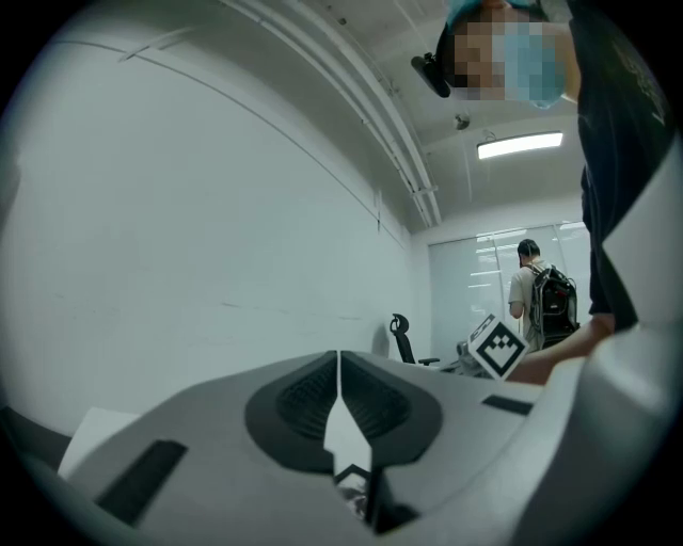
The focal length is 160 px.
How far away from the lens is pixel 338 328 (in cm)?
103.5

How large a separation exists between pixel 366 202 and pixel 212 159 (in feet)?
4.60

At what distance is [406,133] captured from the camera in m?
1.23

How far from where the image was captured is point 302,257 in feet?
2.89

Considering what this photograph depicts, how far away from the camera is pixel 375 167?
6.669 feet

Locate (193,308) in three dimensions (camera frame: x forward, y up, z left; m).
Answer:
(0.455, -0.132, 0.532)

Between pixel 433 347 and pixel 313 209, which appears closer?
pixel 313 209

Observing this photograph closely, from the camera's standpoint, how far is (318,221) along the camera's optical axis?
1019 mm

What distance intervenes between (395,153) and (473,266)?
2080mm

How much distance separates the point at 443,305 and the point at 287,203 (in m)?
2.58

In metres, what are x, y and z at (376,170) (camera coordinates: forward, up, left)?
(2.039, 1.463, -0.501)

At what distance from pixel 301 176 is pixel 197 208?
2.167 ft

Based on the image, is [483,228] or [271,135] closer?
[271,135]

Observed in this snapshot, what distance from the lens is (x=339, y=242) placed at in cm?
116.5

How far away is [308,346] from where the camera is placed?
2.729 ft

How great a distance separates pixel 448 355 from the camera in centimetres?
203.0

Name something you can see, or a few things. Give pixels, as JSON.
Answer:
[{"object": "backpack", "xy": [543, 304]}]

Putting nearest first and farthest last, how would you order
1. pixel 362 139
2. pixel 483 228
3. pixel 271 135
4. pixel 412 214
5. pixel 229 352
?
pixel 229 352, pixel 271 135, pixel 362 139, pixel 483 228, pixel 412 214
